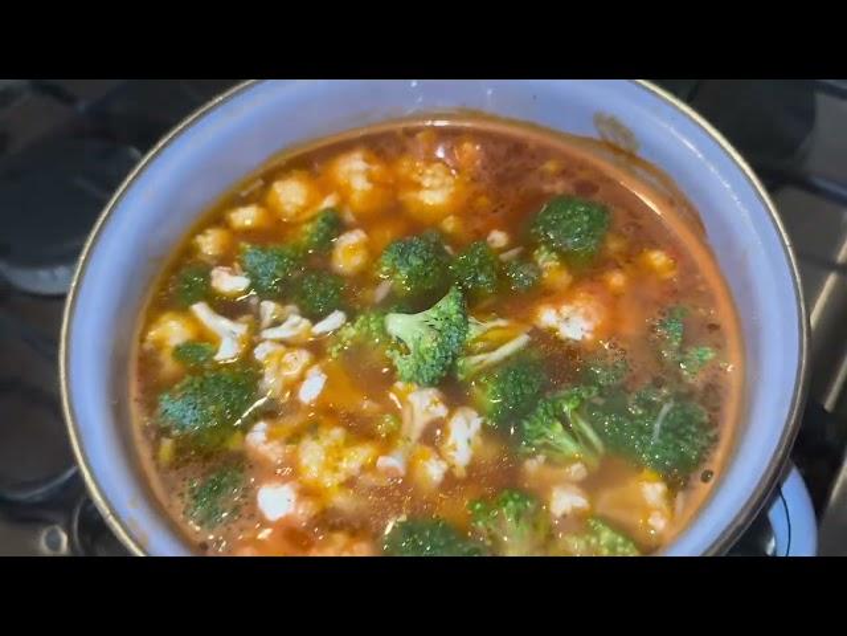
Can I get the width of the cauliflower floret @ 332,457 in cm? 2.7 cm
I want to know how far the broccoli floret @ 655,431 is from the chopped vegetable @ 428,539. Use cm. 8.7 cm
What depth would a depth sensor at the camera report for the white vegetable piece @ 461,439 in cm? 46.6 cm
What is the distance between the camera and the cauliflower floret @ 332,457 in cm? 46.3 cm
